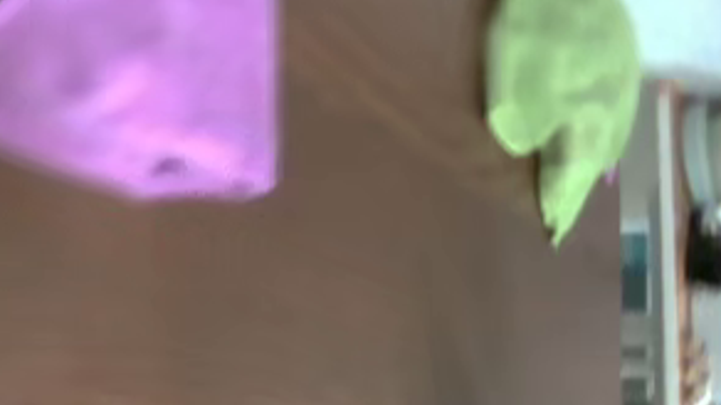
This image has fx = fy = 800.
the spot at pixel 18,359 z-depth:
255 mm
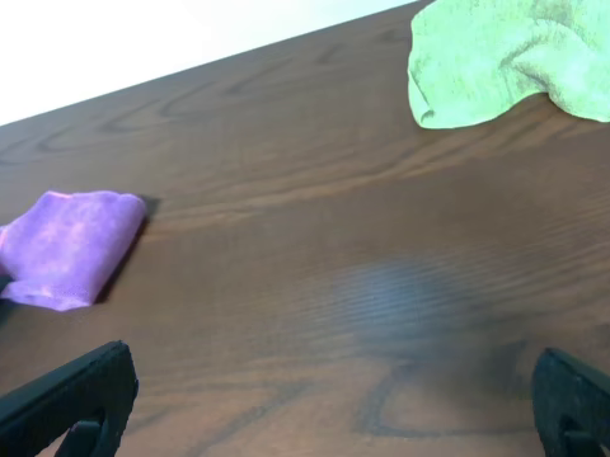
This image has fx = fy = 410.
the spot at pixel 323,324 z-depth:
329 mm
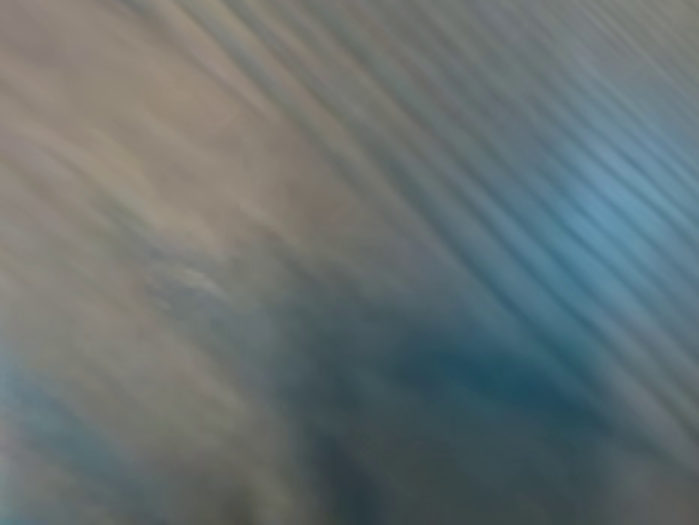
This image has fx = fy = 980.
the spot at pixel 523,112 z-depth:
224 mm
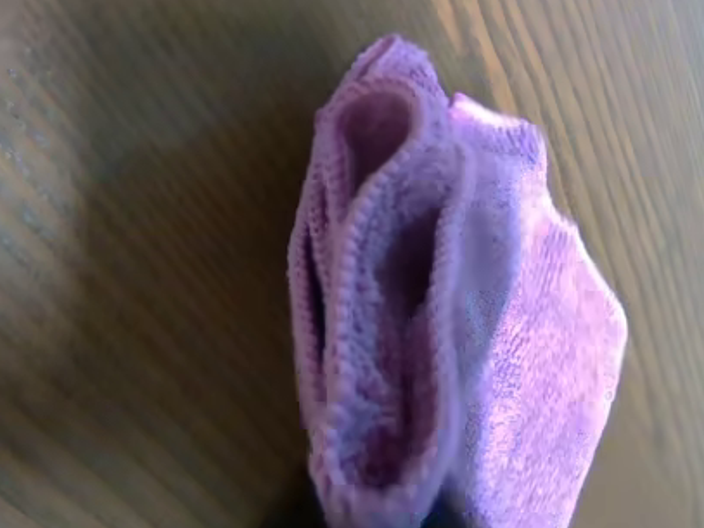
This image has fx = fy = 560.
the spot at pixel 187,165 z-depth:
128 mm
